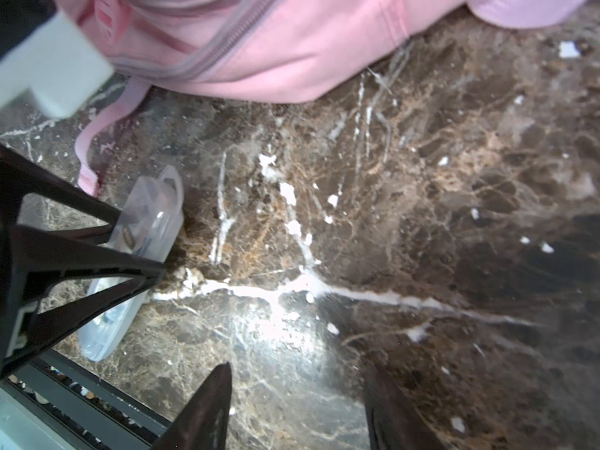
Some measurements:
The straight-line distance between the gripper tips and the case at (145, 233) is 119 mm.
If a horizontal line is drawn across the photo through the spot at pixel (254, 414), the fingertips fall above it.
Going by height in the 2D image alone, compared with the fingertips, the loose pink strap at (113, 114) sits higher.
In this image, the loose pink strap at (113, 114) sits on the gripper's left.
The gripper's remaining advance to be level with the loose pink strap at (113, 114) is 161 mm.
